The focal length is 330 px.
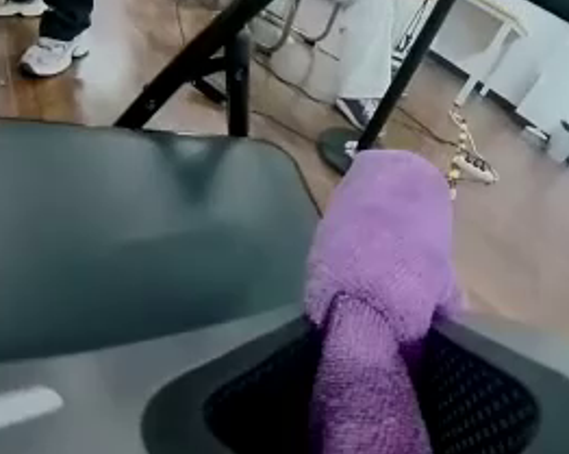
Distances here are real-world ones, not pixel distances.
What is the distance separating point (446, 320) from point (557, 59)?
9.793 ft

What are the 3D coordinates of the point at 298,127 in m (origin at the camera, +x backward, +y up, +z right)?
(-1.107, 0.341, 0.040)

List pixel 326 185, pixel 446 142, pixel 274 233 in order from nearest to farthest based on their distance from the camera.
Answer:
pixel 274 233, pixel 326 185, pixel 446 142

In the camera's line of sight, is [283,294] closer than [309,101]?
Yes

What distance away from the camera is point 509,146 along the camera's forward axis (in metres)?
1.76

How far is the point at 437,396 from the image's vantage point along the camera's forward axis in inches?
3.55

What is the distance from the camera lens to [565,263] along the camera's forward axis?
1.05 meters

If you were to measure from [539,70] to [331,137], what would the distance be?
7.969 feet

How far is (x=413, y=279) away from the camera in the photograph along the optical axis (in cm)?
9.4

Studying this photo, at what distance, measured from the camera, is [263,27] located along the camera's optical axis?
156.9 cm

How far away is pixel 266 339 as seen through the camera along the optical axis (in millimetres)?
88

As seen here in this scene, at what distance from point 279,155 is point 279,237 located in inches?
3.86

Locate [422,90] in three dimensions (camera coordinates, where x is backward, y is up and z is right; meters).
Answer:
(-1.871, 0.883, 0.881)

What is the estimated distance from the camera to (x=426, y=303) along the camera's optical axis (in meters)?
0.09

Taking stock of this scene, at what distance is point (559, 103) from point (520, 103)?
0.40 metres

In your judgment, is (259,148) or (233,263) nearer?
(233,263)

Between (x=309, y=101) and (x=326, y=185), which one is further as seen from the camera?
(x=309, y=101)

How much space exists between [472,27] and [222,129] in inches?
105.11

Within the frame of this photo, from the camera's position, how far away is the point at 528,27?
1.90 m

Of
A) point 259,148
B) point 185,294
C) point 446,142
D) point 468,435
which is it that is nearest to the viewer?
point 468,435

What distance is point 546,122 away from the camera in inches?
81.03

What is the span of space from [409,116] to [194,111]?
106.3 centimetres

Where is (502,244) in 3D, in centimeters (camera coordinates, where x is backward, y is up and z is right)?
(-101.1, -9.7, 76.0)
